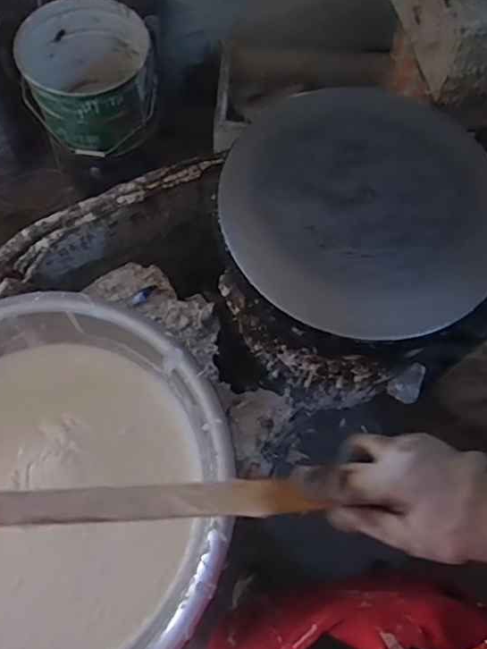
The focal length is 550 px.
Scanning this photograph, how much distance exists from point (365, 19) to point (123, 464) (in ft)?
4.788

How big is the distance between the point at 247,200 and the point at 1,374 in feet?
1.454

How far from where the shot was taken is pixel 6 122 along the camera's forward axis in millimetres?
1619

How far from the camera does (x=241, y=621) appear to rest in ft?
2.666

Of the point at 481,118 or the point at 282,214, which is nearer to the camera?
the point at 282,214

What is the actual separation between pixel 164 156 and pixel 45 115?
548mm

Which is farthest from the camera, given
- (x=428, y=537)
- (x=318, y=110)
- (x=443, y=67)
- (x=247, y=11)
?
(x=247, y=11)

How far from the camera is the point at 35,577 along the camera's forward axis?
74.8 centimetres

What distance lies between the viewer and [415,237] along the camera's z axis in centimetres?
70.6

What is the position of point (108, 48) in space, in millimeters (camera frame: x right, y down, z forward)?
(-360, -737, 1430)

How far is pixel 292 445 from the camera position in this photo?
4.886ft

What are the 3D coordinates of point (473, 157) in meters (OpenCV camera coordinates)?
(0.314, -0.228, 0.735)

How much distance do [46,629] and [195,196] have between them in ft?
2.418

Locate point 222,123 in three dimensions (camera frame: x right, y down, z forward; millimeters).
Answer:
(-60, -566, 1519)

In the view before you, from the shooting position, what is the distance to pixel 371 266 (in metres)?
0.694

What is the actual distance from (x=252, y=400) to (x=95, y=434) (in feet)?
0.773

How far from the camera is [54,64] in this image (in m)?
1.393

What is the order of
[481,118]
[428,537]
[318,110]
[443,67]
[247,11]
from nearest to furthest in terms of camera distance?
1. [428,537]
2. [318,110]
3. [443,67]
4. [481,118]
5. [247,11]

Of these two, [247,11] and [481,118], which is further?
[247,11]

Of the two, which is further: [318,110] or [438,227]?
[318,110]

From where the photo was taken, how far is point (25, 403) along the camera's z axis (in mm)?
823

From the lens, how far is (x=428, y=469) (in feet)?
1.294

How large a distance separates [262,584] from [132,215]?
91.5 centimetres
